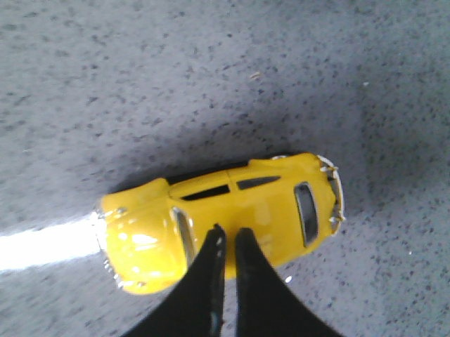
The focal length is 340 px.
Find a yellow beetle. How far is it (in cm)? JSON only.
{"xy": [153, 225], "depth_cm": 13.0}
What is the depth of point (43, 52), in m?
0.153
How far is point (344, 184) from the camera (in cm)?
17.5
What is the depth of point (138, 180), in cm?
16.4
